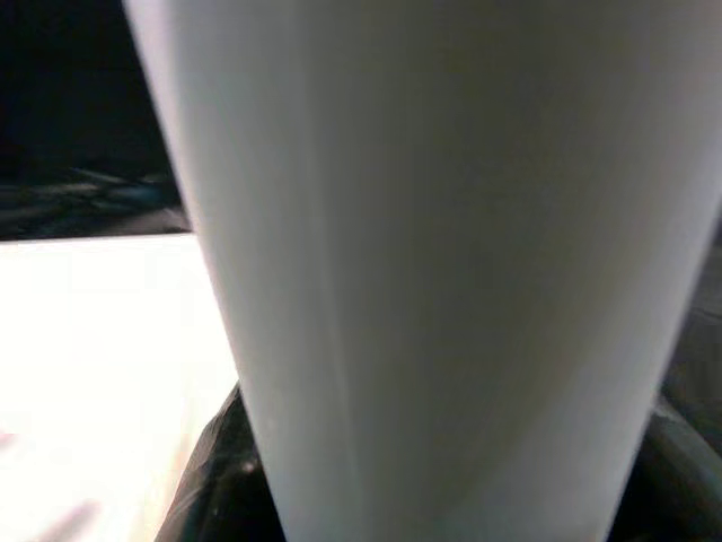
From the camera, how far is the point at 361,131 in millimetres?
43

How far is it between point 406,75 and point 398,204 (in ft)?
0.038

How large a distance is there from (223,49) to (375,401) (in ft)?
0.135

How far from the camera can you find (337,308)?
5.0cm

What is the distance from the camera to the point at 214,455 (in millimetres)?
62

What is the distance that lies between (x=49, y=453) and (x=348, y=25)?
0.231 m

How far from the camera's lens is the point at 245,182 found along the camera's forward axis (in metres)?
0.050

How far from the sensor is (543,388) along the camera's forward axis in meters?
0.053

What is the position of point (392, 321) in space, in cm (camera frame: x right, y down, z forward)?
(0.3, 0.6, 4.9)

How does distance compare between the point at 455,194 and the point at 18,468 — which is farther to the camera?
the point at 18,468

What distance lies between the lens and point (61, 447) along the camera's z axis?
0.654 ft

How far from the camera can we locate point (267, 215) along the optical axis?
0.049 metres

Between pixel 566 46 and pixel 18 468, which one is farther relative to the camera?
pixel 18 468

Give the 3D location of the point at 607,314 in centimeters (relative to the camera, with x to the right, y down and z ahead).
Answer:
(2.7, 0.5, 5.1)

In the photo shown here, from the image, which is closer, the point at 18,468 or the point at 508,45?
the point at 508,45

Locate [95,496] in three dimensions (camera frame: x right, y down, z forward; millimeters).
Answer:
(-108, 92, 183)

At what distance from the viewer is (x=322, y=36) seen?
0.133 ft

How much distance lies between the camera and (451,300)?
0.156 ft
